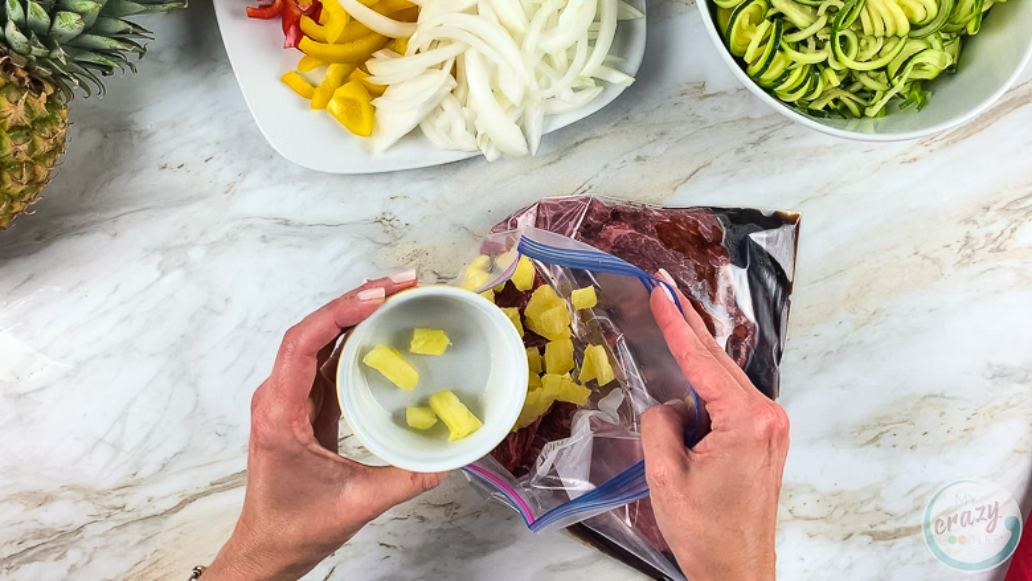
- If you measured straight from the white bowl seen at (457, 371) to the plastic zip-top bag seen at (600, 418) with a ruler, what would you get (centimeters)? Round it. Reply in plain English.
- That's roughly 11 cm.
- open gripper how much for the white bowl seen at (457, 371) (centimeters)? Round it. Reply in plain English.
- Probably around 10 cm.
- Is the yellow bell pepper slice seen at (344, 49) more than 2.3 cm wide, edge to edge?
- No.
